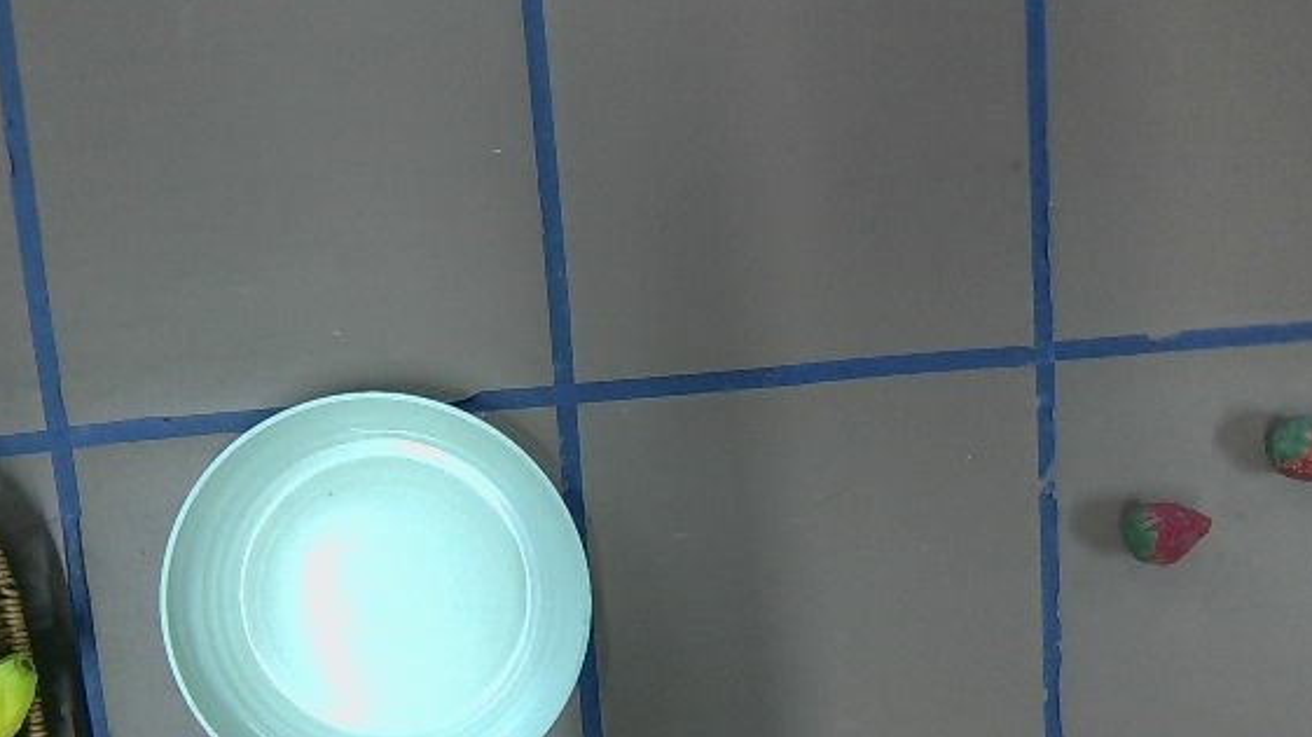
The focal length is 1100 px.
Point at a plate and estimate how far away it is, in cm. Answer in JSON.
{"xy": [375, 583], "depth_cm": 52.1}
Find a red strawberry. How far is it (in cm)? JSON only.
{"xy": [1161, 532], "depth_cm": 52.6}
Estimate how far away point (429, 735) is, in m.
0.53
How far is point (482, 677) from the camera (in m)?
0.53
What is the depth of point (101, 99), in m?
0.49
